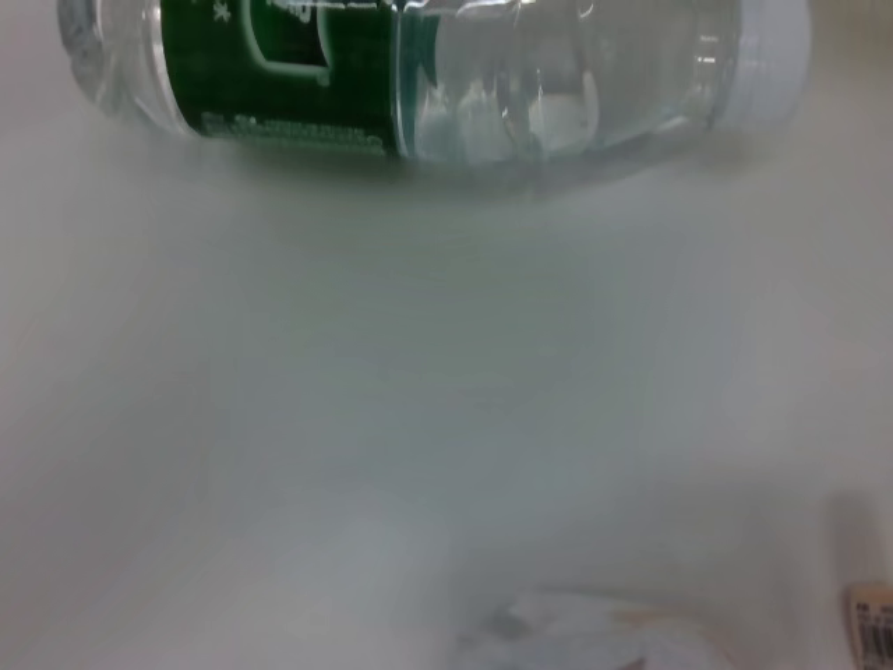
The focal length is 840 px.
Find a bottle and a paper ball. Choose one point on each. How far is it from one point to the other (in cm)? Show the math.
Bottle: pixel (419, 70), depth ≈ 19.2 cm
Paper ball: pixel (586, 635), depth ≈ 20.4 cm
Offset in the image plane ≈ 13.8 cm
Depth offset = 20.4 − 19.2 = 1.2 cm
Distance = √(offset in the image plane² + depth offset²) = √(13.8² + 1.2²) = 13.9 cm
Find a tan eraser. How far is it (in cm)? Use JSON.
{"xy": [872, 621], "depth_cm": 20.1}
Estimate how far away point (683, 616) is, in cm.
20.4
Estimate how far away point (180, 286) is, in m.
0.233
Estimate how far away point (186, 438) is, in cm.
22.1
